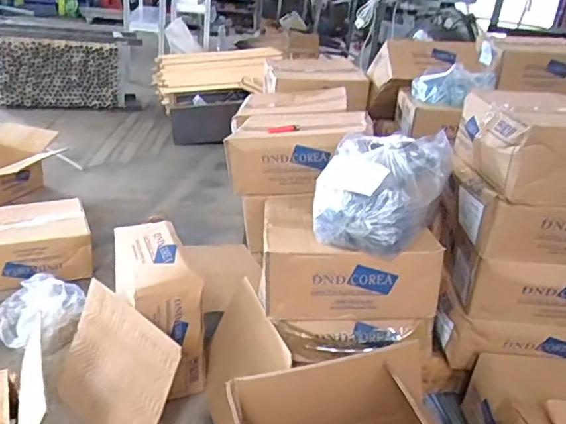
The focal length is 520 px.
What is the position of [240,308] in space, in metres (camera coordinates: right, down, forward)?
(-0.093, 0.209, 1.132)

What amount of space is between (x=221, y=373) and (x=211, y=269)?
33.2 centimetres

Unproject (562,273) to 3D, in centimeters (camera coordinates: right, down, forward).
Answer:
(50.0, 11.1, 93.4)

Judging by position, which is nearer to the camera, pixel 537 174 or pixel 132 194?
pixel 537 174

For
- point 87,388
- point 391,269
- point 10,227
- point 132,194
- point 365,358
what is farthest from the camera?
point 132,194

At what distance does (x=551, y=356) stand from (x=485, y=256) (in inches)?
9.96

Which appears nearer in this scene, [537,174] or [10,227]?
[537,174]

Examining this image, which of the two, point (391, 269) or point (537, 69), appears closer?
point (391, 269)

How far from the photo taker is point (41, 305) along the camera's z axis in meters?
1.244

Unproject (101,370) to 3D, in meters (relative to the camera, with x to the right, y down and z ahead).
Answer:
(-0.366, 0.320, 1.051)

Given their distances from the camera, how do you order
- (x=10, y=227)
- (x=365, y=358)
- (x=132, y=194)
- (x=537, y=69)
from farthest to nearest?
(x=132, y=194) → (x=537, y=69) → (x=10, y=227) → (x=365, y=358)

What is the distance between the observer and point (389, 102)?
1799 mm

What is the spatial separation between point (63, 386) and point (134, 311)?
0.899 feet

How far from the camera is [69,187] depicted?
90.31 inches

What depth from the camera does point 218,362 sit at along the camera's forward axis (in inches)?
44.63

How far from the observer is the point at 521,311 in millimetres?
983

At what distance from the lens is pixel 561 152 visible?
875 mm

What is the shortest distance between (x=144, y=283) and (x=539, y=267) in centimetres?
73.2

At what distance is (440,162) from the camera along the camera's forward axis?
977 millimetres

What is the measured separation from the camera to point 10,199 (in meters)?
2.020

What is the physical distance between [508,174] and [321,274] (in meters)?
0.361

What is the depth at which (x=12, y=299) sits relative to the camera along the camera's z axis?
51.20 inches

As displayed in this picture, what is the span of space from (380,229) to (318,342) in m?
0.261
